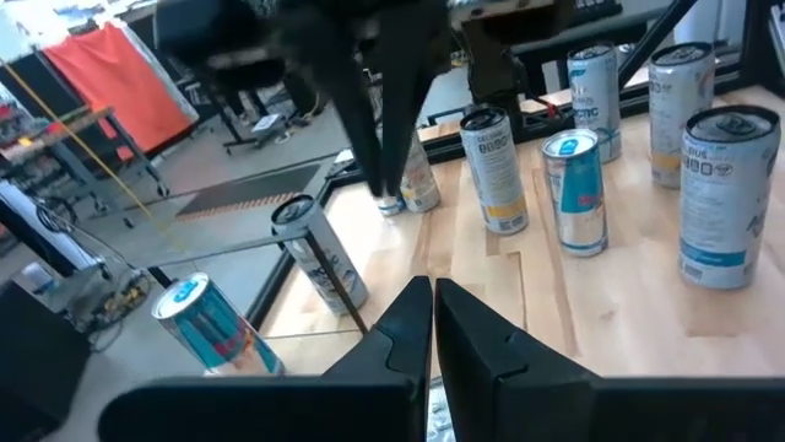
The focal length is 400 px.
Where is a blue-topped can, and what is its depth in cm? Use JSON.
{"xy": [570, 149], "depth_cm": 38.5}
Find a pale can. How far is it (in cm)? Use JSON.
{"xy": [731, 134], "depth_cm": 28.4}
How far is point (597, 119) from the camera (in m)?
0.53
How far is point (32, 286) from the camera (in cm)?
289.8
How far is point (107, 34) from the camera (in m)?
4.55
